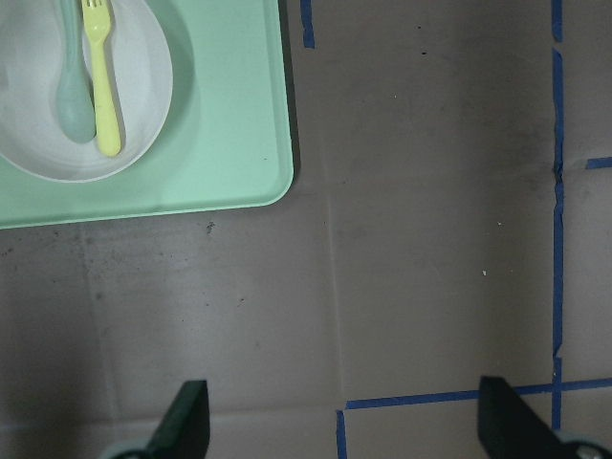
Quick one: lateral offset from the jaws to the plate at (34,145)? Tell me briefly.
28.1 cm left, more or less.
Distance between end-effector fingertips and the fork at (97,13)? Tell me briefly.
I'd put it at 41.3 cm.
Depth of the plate at (34,145) from the viewer? Tell me briefly.
About 43.6 cm.
